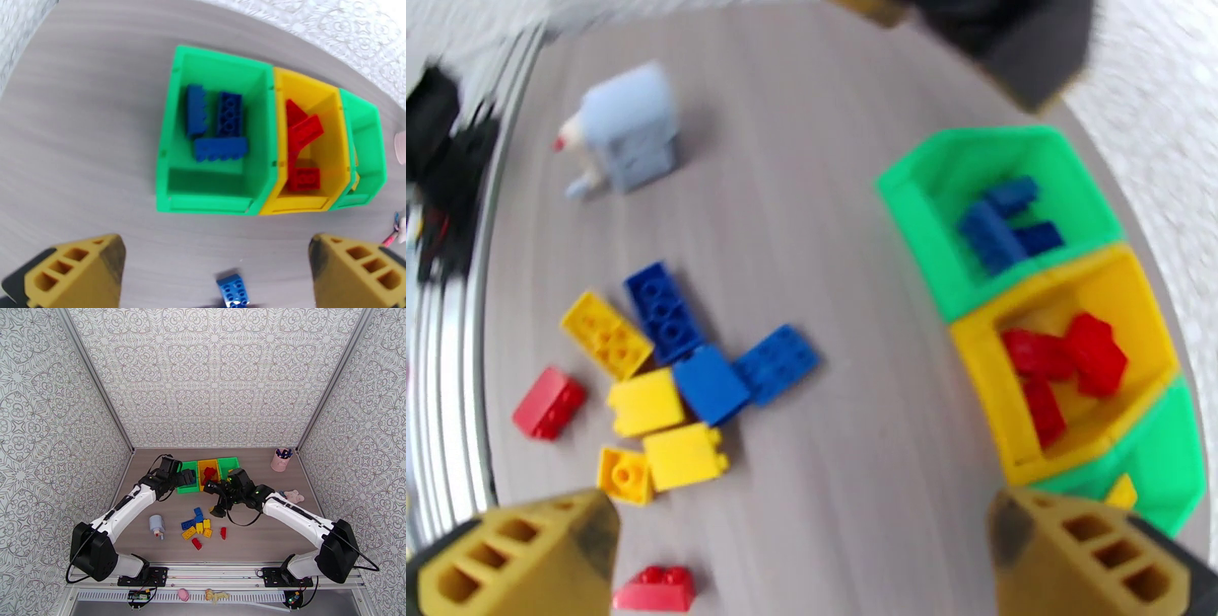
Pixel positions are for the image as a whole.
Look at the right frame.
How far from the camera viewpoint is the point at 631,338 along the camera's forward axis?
25.3cm

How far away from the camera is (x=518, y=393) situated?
0.793 ft

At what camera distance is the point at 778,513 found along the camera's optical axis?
0.245 meters

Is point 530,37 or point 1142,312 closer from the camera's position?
point 1142,312

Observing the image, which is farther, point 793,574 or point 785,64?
point 785,64

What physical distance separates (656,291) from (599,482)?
129 mm

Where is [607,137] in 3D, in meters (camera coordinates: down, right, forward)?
(-0.118, -0.136, 0.246)

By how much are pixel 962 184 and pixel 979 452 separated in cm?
21.9

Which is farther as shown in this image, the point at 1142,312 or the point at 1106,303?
the point at 1106,303

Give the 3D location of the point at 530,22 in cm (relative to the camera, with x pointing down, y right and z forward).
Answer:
(-41.6, -39.9, 38.0)

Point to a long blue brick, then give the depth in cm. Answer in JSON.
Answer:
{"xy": [661, 310], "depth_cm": 26.3}

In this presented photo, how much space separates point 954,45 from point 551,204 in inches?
12.82

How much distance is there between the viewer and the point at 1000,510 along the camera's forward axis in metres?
0.087

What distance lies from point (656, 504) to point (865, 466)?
0.453 feet

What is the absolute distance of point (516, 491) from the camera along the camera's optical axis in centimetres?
21.8

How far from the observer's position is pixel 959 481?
0.266 metres

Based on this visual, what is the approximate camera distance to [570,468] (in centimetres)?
23.2

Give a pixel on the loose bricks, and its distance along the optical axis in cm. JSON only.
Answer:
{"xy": [711, 382], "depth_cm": 23.8}

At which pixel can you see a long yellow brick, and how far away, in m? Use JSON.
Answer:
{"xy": [604, 334], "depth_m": 0.252}

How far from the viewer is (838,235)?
1.046 ft

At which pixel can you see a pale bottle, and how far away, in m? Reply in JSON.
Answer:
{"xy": [628, 128], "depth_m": 0.249}
